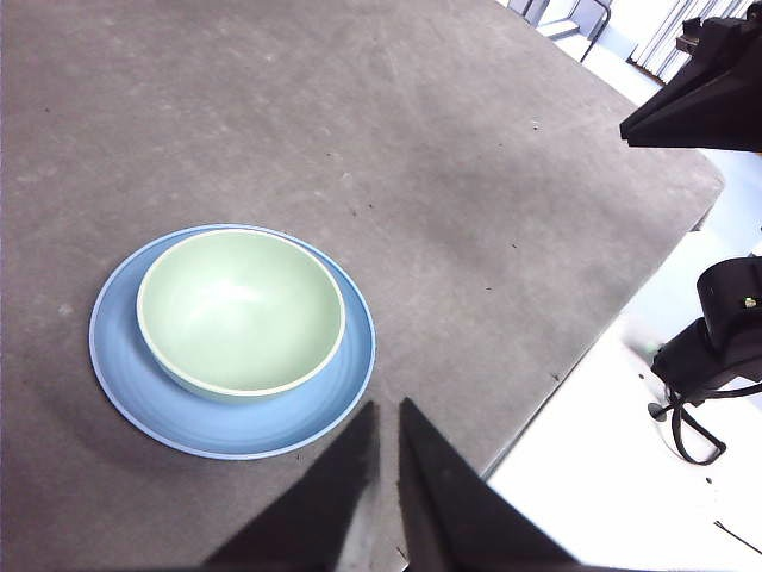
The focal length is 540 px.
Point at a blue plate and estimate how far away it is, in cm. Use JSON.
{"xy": [203, 428], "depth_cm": 36.3}
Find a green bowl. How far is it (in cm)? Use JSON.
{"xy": [242, 310], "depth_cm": 43.1}
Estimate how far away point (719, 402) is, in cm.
54.4
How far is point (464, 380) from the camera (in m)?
0.47
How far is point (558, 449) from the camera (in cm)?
45.5
